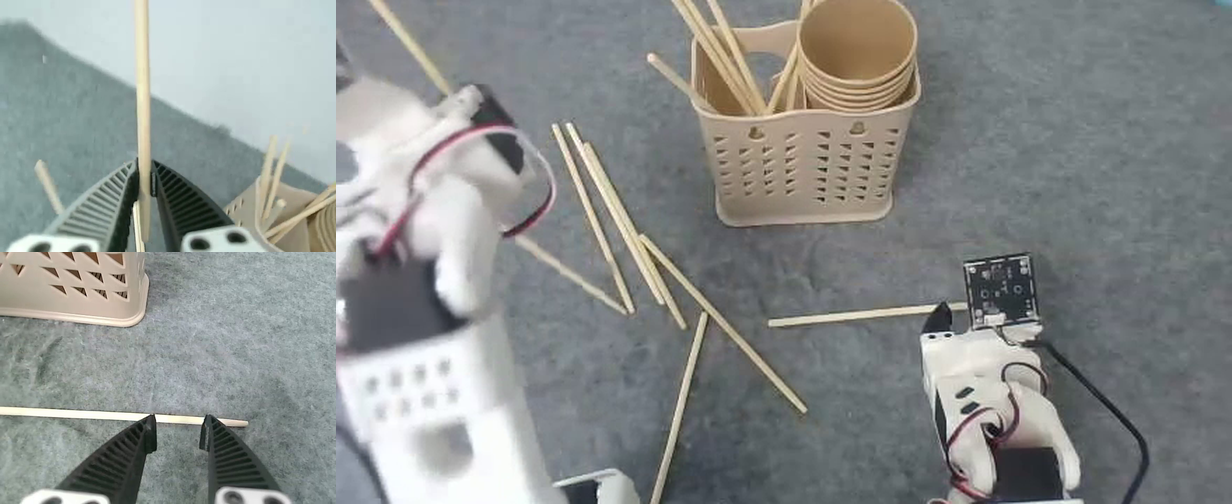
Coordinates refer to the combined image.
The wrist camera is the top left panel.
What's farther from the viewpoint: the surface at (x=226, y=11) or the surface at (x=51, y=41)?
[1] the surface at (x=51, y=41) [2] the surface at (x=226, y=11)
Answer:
[1]
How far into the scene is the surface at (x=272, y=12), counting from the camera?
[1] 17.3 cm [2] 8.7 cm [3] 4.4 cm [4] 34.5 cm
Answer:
[4]
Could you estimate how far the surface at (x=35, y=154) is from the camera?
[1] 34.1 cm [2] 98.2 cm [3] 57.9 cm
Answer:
[1]
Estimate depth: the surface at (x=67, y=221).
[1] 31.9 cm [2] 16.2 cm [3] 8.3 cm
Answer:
[3]
